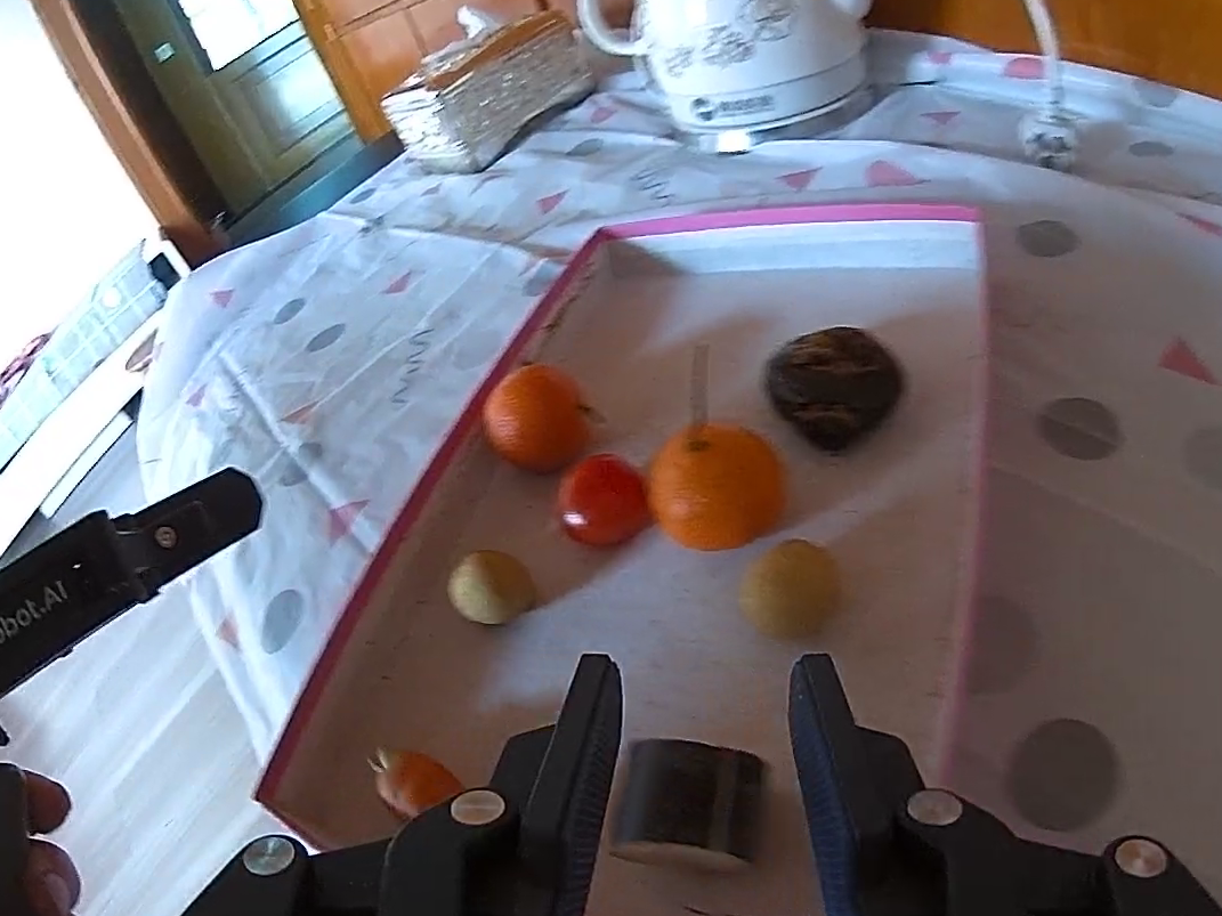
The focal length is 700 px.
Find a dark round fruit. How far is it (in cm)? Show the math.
Pixel: (830, 383)
Endpoints: (792, 340), (878, 426)
Span in pixels = √((878 - 792)² + (426 - 340)²) = 122 px
True span ≈ 4.1 cm
Distance = focal length · true span / span in pixels = 700 · 4.1 / 122 = 23.5 cm
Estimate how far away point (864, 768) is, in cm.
8.4
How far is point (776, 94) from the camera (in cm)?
39.3
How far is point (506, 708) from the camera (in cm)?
20.5
